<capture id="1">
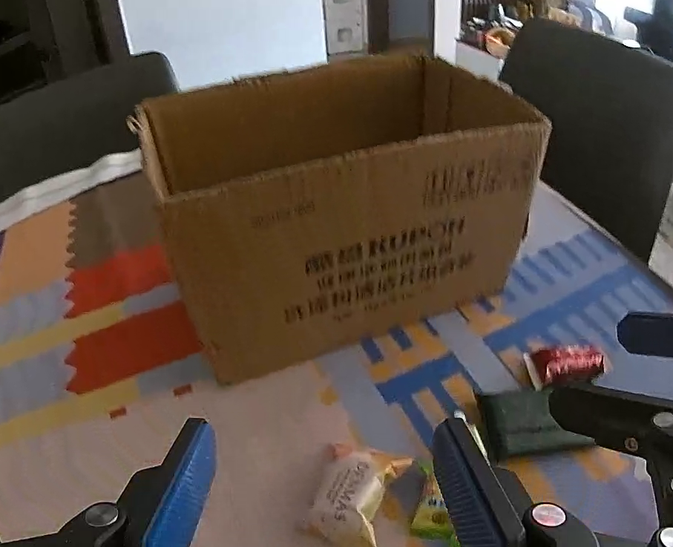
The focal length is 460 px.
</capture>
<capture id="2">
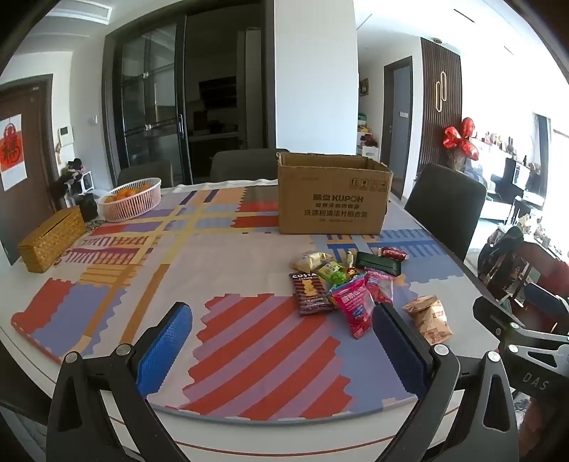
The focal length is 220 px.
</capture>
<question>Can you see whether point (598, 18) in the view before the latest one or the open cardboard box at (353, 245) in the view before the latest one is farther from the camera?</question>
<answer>point (598, 18) in the view before the latest one</answer>
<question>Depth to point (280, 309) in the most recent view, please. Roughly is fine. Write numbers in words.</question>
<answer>thirty centimetres</answer>
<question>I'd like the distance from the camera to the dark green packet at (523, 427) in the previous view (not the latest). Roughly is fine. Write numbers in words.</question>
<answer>twenty-five centimetres</answer>
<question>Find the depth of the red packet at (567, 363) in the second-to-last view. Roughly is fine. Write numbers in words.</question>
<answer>twenty-seven centimetres</answer>
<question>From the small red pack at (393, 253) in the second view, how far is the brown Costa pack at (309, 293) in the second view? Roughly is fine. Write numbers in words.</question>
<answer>nineteen centimetres</answer>
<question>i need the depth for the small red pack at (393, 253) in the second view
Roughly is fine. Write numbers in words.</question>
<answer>thirty-eight centimetres</answer>
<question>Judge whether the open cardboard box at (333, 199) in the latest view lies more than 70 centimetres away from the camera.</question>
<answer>no</answer>
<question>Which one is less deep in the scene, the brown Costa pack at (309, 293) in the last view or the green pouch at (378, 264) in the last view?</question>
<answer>the brown Costa pack</answer>
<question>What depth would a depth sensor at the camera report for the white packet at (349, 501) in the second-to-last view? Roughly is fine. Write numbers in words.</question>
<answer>twenty-one centimetres</answer>
